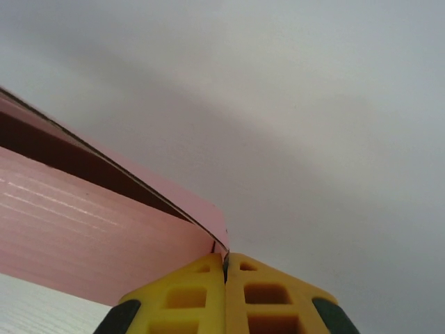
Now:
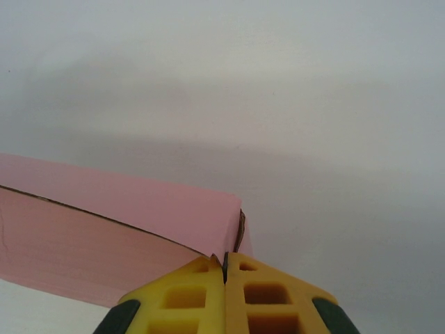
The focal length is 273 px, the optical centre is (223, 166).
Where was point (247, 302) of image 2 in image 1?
on the gripper
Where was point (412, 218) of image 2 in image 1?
[371, 263]
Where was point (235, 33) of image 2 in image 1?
[283, 30]
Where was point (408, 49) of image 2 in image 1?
[426, 114]
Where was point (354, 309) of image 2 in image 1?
hidden
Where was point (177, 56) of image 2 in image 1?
[220, 29]
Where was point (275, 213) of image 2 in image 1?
[260, 217]
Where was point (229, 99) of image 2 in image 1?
[255, 94]
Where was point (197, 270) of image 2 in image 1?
on the gripper
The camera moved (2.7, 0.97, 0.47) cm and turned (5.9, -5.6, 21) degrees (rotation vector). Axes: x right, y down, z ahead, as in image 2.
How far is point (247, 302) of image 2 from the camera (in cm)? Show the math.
Same point in image 1: it moves with the camera, so can't triangulate
Depth by eye: about 7.2 cm
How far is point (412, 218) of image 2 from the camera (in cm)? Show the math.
Same point in image 1: (371, 263)
Lens distortion: small
With the camera's turn undone = (371, 263) rotated by (-5.9, 5.6, -21) degrees = (447, 231)
Disparity in x = 447 - 412 = 35 px
Pixels from centre = 447 - 223 = 224 px
Depth = (focal length * move right - pixels from centre * move ahead) / disparity = (273 * 2.7 - 224 * 0.47) / 35 = (737.1 - 105.28) / 35 = 631.82 / 35 = 18.1 cm
